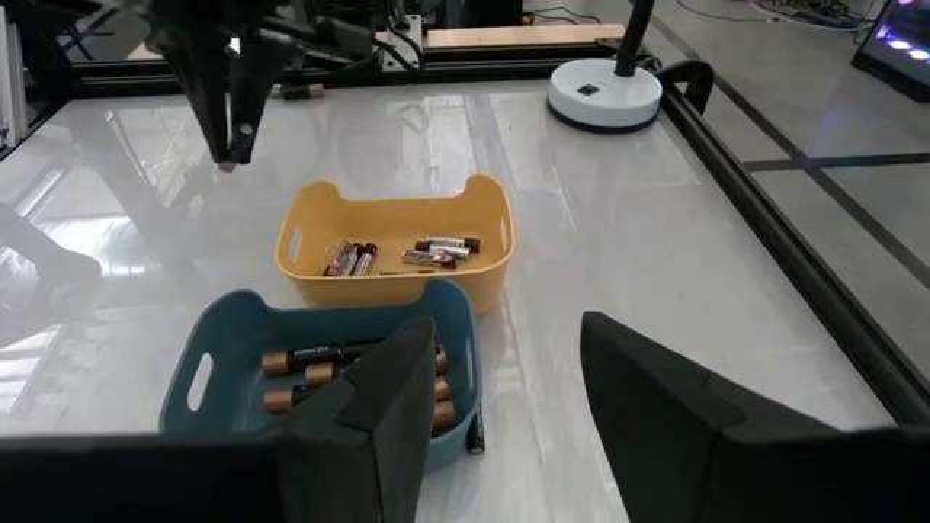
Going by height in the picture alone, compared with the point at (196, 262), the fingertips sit lower.
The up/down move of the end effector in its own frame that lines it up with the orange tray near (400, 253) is 2.8 inches down.
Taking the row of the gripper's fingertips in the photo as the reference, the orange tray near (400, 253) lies above it.
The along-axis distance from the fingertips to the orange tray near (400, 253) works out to 10.2 inches.
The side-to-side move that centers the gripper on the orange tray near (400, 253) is 2.4 inches left.
